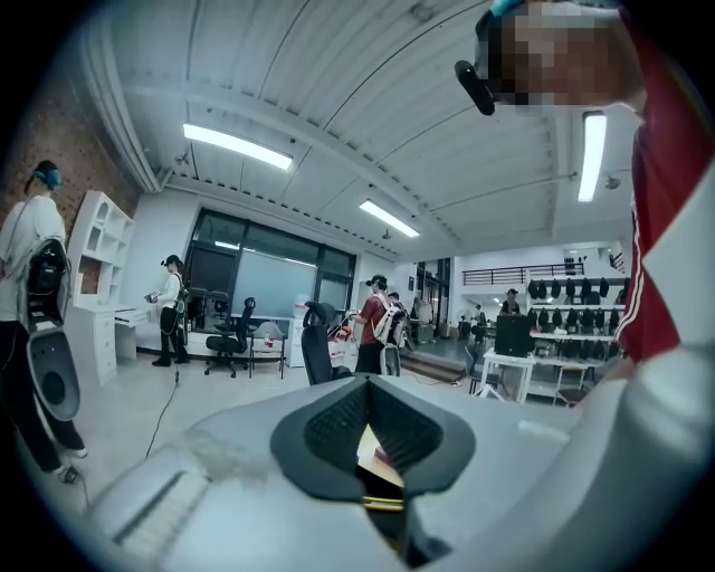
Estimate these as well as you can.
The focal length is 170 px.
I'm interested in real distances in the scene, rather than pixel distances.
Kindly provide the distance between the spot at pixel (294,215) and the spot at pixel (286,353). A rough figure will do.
~256 cm.

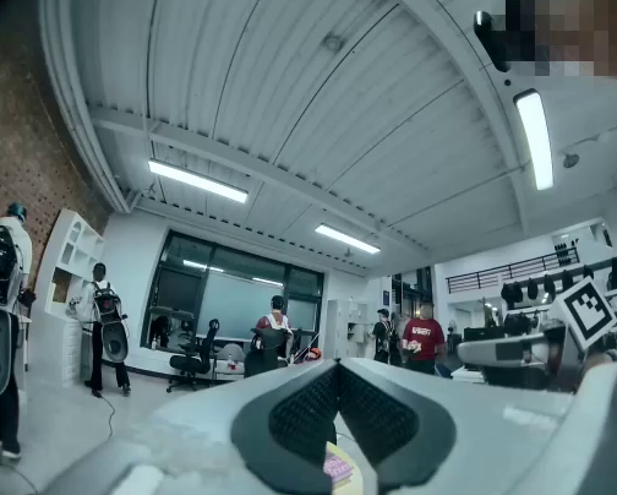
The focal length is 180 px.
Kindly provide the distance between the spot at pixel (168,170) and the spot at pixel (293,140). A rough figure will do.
~133 cm.

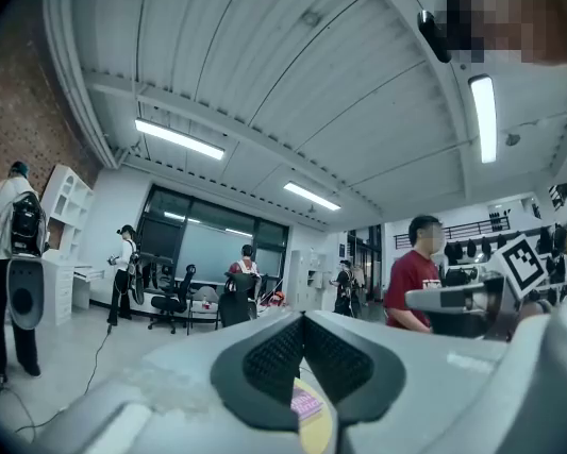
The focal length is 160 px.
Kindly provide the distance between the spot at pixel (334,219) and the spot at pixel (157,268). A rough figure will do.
~440 cm.

